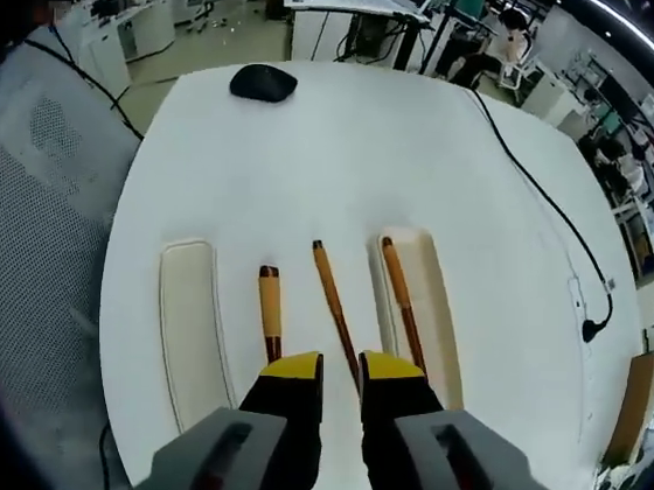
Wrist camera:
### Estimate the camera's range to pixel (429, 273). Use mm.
Around 202 millimetres

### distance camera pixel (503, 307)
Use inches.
Around 8.1 inches

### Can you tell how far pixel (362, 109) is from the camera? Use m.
Around 0.303 metres

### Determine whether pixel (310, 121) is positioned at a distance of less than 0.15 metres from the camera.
No

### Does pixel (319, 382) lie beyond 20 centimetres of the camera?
No

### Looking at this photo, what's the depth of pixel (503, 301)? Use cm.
Around 21.0 centimetres

